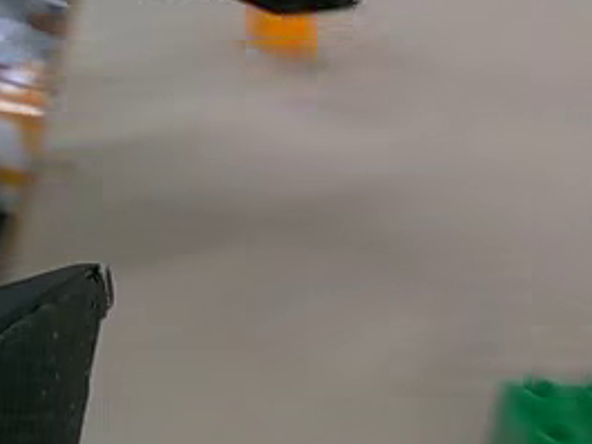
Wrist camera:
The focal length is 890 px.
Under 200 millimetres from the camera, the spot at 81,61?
No.
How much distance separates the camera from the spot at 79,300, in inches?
Depth: 3.8 inches.
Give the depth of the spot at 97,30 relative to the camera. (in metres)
Depth: 0.523 metres.
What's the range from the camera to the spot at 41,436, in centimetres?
8.4 centimetres, roughly.
